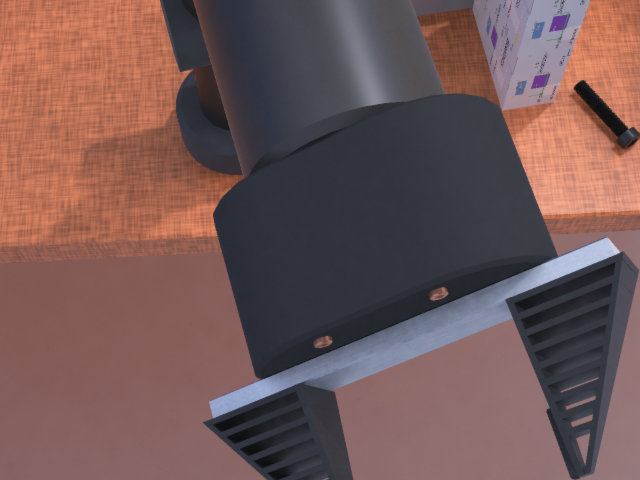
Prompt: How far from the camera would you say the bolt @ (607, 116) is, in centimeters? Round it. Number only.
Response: 75

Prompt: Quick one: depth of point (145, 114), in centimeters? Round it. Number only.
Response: 76

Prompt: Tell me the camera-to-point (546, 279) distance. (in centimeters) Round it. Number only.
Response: 28

